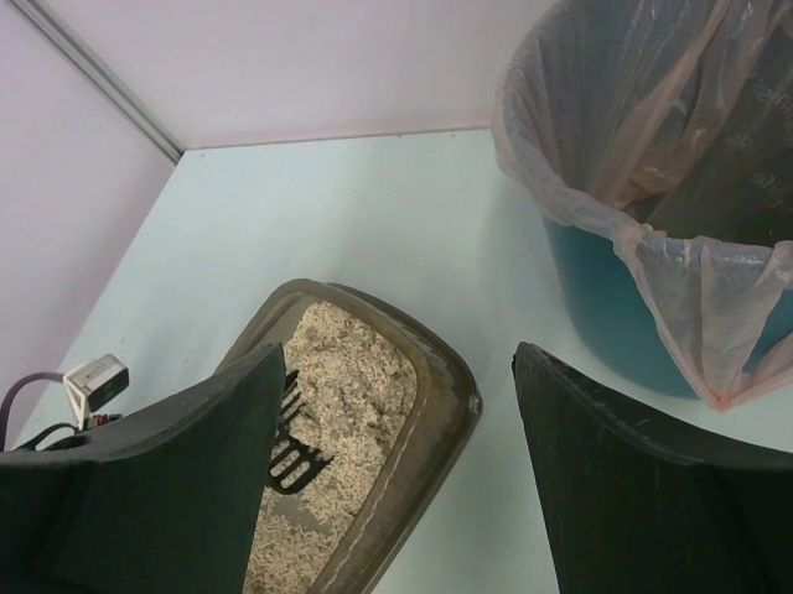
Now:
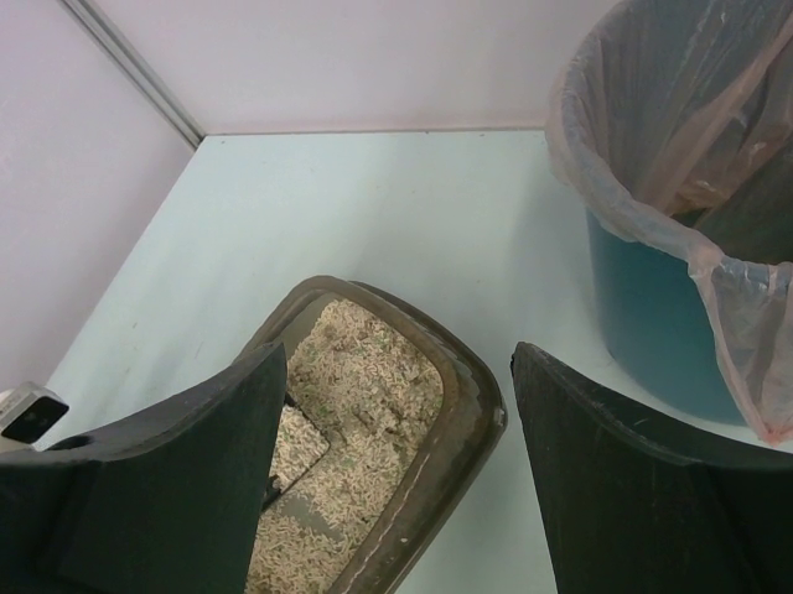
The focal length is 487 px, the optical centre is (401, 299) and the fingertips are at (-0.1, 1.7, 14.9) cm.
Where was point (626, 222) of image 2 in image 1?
[559, 208]
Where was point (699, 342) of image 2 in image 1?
[646, 319]
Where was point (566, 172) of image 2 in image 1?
[509, 165]
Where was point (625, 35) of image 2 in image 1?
[562, 34]
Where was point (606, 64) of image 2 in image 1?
[546, 62]
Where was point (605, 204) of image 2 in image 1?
[541, 192]
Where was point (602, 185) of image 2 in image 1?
[538, 174]
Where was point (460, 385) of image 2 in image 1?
[435, 377]
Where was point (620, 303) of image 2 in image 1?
[576, 287]
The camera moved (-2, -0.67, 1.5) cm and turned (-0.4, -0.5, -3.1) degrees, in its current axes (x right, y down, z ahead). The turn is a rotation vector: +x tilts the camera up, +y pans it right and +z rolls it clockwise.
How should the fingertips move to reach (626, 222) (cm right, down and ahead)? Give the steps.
Same point in image 1: (559, 208)
Lens distortion: small
Without the rotation = (559, 208) rotated by (0.4, 0.5, 3.1) degrees = (569, 213)
Disparity in x = 569 − 626 = -57 px
Pixels from centre = 569 − 401 = 168 px
Depth = (focal length × move right − pixels from centre × move ahead) ÷ disparity = (487 × (-2) − 168 × 1.5) ÷ (-57) = (-974 − 252) ÷ (-57) = -1226 ÷ (-57) = 21.5 cm
Right of the camera = (x − centre x) × depth ÷ focal length = (626 − 401) × 21.5 ÷ 487 = 9.9 cm
Down from the camera = (y − centre y) × depth ÷ focal length = (222 − 299) × 21.5 ÷ 487 = -3.4 cm
From the fingertips = (right, down, depth) − fingertips = (9.9, -3.4, 21.5) − (-0.1, 1.7, 14.9) = (10.0, -5.1, 6.6) cm
Between the fingers? no
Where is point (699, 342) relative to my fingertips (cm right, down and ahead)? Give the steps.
Same point in image 1: (646, 319)
Lens distortion: small
Without the rotation = (646, 319) rotated by (0.4, 0.5, 3.1) degrees = (650, 329)
Disparity in x = 650 − 699 = -49 px
Pixels from centre = 650 − 401 = 249 px
Depth = (focal length × move right − pixels from centre × move ahead) ÷ disparity = (487 × (-2) − 249 × 1.5) ÷ (-49) = (-974 − 373.5) ÷ (-49) = -1347.5 ÷ (-49) = 27.5 cm
Right of the camera ≈ 17.0 cm
Down from the camera ≈ 2.4 cm
From the fingertips = (right, down, depth) − fingertips = (17.0, 2.4, 27.5) − (-0.1, 1.7, 14.9) = (17.1, 0.7, 12.6) cm
Between the fingers? no
